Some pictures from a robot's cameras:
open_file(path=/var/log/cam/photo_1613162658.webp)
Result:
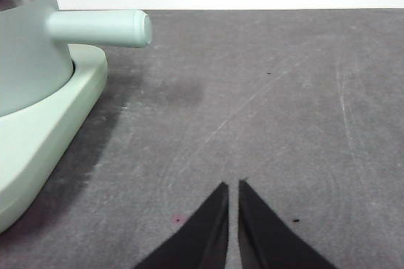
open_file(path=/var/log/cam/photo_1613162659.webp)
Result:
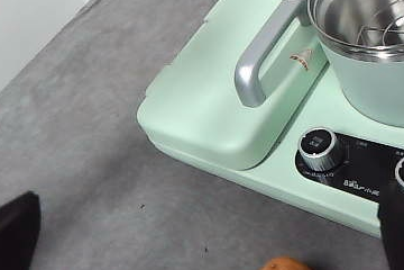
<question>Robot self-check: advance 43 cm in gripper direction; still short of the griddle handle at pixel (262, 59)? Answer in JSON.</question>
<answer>{"value": false}</answer>
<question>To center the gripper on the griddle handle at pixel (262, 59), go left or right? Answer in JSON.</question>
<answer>{"value": "right"}</answer>
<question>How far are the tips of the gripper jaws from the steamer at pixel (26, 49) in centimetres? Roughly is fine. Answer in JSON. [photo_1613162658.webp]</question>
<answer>{"value_cm": 23}</answer>
